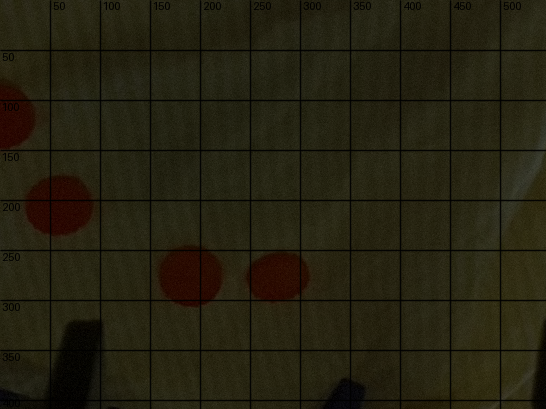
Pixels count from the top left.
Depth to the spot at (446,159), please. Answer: The z-distance from the camera to the spot at (446,159) is 0.379 m.
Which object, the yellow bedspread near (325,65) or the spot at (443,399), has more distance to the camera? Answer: Of the yellow bedspread near (325,65) and the spot at (443,399), the one farther from the camera is the spot at (443,399).
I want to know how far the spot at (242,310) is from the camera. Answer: In camera coordinates, the spot at (242,310) has a depth of 0.425 m.
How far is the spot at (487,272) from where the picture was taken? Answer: The z-distance from the camera to the spot at (487,272) is 0.395 m.
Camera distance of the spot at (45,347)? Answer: The distance from the camera to the spot at (45,347) comes out to 0.418 m.
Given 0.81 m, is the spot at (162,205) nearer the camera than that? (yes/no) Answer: yes
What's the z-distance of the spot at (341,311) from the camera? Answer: The spot at (341,311) has a depth from the camera of 0.430 m.
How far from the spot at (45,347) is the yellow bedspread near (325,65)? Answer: From the yellow bedspread near (325,65) to the spot at (45,347) it is 0.206 m.
